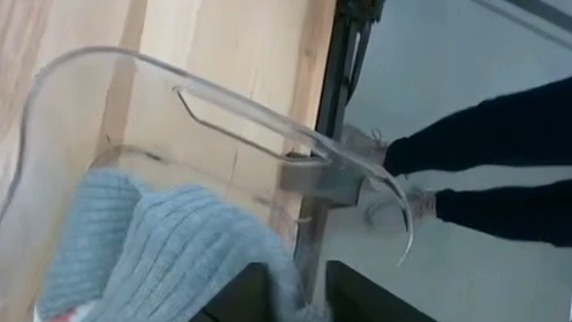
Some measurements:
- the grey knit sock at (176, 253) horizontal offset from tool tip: 4.0 centimeters to the left
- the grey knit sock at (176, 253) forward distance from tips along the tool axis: 2.7 centimeters
